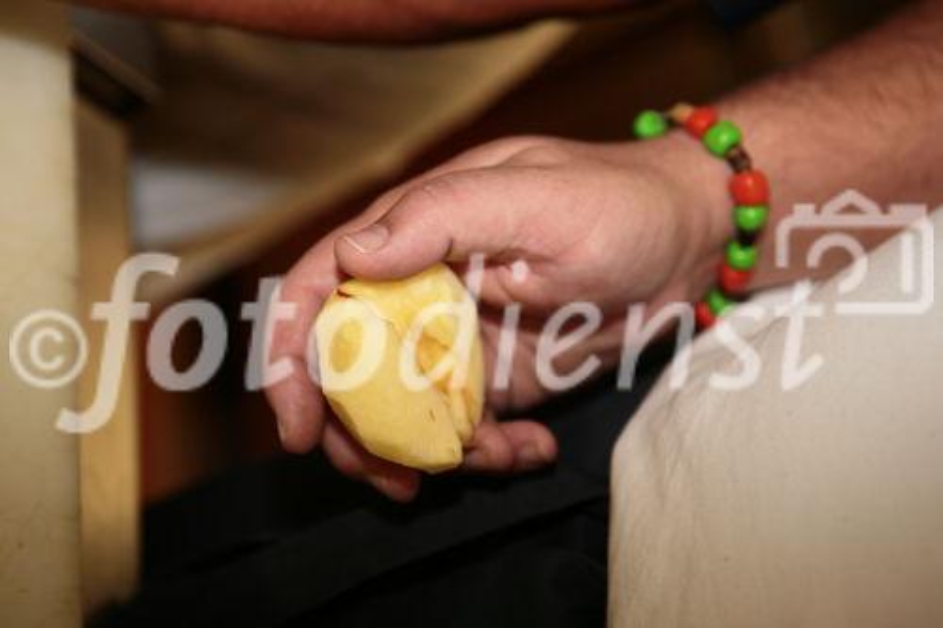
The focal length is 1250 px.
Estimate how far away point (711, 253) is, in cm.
45.1
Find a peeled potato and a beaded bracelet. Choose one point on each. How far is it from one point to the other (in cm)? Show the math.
Peeled potato: at (404, 366), depth ≈ 36.8 cm
Beaded bracelet: at (740, 191), depth ≈ 43.8 cm
Gap across the image ≈ 12.8 cm
Depth gap = 43.8 − 36.8 = 7.0 cm
Distance = √(gap across the image² + depth gap²) = √(12.8² + 7.0²) = 14.6 cm
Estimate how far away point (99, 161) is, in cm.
54.4
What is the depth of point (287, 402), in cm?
40.1
